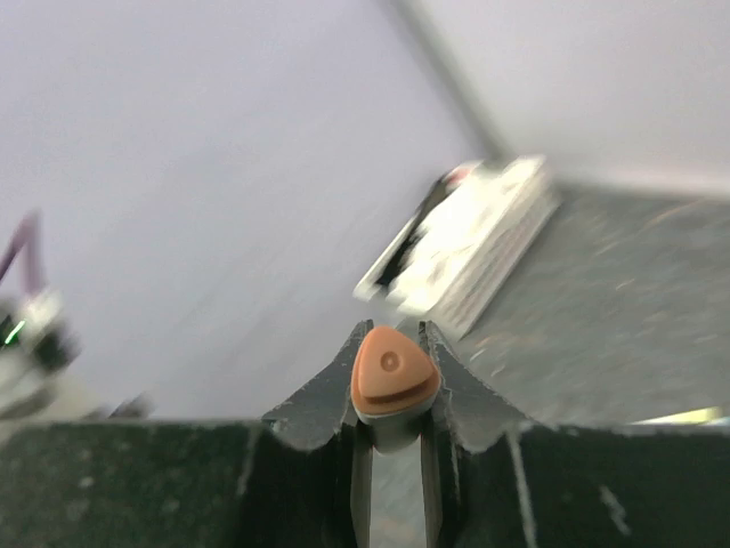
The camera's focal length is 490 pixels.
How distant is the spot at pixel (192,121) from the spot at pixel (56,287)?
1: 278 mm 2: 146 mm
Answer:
1
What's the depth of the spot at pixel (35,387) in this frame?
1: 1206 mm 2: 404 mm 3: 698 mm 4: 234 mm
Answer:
4
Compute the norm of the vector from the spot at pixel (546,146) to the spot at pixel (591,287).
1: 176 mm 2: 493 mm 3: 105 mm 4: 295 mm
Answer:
4
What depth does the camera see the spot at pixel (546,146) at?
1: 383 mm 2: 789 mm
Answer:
2
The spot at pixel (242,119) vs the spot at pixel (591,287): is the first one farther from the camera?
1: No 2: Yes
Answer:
2
